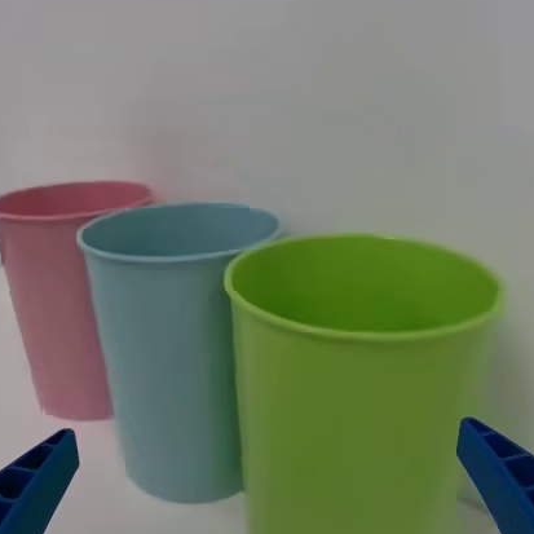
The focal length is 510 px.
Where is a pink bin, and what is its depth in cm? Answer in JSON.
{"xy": [57, 304], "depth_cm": 48.1}
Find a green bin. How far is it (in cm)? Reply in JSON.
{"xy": [362, 433], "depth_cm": 26.5}
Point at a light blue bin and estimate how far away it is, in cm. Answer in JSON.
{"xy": [173, 356], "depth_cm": 37.1}
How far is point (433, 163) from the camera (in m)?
0.355
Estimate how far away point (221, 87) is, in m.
0.459
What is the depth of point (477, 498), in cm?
42.0
